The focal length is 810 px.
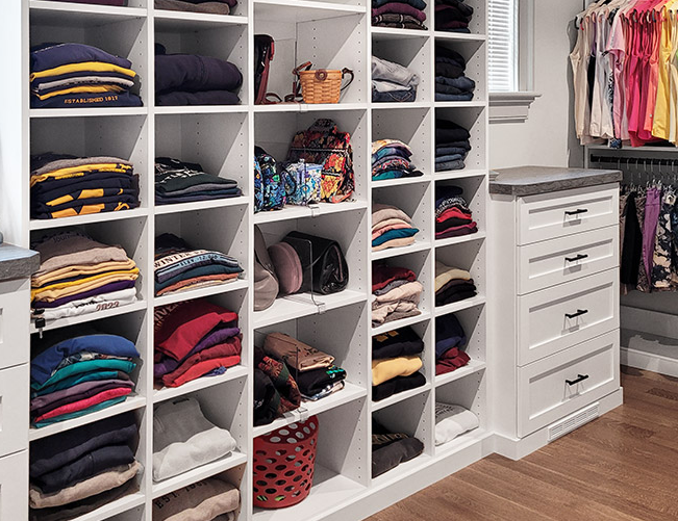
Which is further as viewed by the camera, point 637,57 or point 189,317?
point 637,57

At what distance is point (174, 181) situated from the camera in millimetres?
2245

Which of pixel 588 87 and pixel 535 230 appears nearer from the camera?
pixel 535 230

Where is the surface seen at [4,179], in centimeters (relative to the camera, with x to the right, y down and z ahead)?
(-83, -20, 196)

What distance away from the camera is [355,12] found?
8.90ft

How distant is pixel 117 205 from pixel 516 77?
2.75 meters

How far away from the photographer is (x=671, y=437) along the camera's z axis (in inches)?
142

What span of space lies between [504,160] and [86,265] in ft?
8.44

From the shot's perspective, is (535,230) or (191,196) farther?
(535,230)

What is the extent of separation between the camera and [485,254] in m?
3.34

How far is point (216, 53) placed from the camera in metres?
2.45

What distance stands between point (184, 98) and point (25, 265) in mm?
686

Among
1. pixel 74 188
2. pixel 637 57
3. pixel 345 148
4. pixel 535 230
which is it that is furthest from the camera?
pixel 637 57

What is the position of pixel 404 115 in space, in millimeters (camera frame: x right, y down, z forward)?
(250, -555, 3114)

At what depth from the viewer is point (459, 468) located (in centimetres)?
327

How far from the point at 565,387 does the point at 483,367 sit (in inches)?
17.7

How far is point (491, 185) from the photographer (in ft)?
10.8

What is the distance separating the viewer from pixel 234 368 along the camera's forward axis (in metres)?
2.42

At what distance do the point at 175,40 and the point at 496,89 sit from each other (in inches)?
83.1

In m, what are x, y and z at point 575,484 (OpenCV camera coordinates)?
(0.88, 0.84, 3.16)

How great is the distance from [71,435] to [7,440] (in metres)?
0.23

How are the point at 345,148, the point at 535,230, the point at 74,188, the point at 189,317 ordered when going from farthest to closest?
the point at 535,230, the point at 345,148, the point at 189,317, the point at 74,188

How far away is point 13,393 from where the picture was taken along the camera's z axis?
1.85 m
